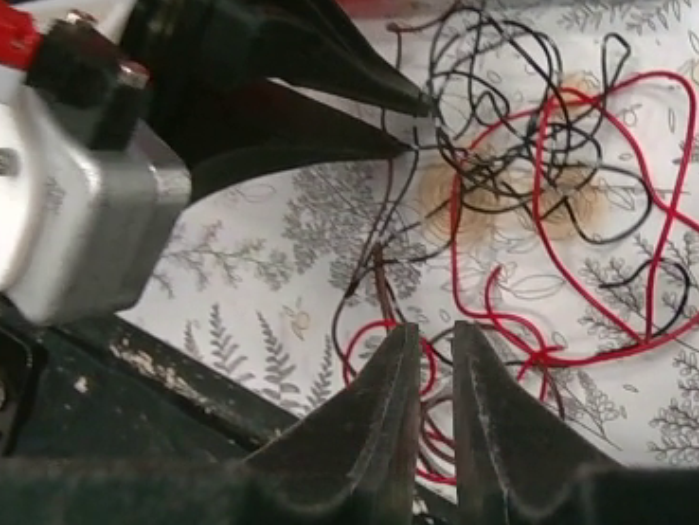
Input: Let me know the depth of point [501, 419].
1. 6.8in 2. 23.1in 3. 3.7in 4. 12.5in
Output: 3. 3.7in
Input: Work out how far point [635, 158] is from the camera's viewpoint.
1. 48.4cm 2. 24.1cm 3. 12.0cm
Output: 2. 24.1cm
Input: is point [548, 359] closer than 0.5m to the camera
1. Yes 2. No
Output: 1. Yes
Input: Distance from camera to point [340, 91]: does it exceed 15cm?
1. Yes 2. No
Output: 1. Yes
